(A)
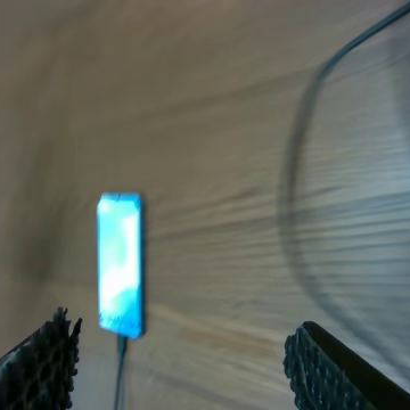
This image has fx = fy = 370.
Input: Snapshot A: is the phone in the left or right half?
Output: left
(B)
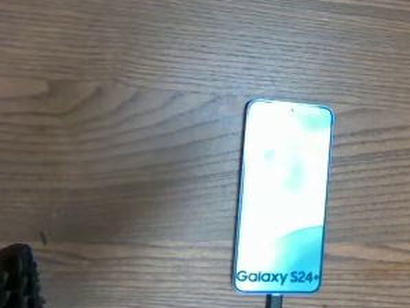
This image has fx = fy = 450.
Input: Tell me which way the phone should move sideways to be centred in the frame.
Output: left
